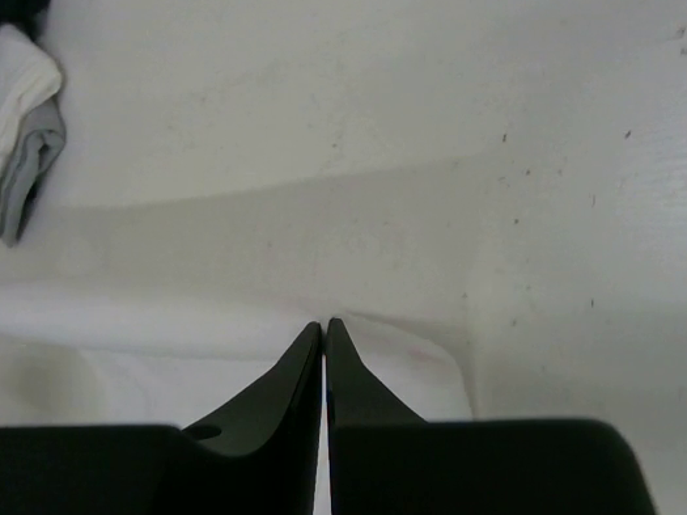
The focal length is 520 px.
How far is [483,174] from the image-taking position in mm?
248

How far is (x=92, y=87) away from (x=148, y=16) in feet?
0.34

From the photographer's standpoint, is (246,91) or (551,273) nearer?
(551,273)

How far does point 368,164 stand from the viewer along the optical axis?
28.9 centimetres

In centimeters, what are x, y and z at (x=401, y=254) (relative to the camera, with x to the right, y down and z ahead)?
(3.1, -0.1, 27.4)

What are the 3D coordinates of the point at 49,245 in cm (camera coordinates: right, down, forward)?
(-30.8, -1.2, 53.3)

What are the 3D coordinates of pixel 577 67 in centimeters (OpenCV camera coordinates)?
(10.2, -8.2, 22.3)

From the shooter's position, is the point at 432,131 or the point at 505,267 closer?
the point at 505,267

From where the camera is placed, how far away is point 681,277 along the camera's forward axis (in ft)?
0.65

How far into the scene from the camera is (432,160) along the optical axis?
265mm

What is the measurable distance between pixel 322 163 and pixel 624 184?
0.16 meters

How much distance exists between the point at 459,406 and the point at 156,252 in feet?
0.90

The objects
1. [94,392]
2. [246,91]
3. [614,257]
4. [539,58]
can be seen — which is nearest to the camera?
[614,257]

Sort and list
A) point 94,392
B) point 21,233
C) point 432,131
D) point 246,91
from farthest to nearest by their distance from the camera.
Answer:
point 21,233
point 94,392
point 246,91
point 432,131

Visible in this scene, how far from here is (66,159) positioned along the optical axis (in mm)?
514

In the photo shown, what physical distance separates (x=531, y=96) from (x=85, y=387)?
0.45 metres

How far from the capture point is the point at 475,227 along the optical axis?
0.25 metres

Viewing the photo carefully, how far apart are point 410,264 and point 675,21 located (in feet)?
0.50

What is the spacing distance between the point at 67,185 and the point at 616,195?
49.3 centimetres

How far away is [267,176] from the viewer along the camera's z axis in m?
0.34

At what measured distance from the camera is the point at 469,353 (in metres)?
0.25

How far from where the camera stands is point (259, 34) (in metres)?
0.34

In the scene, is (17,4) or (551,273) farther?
(17,4)
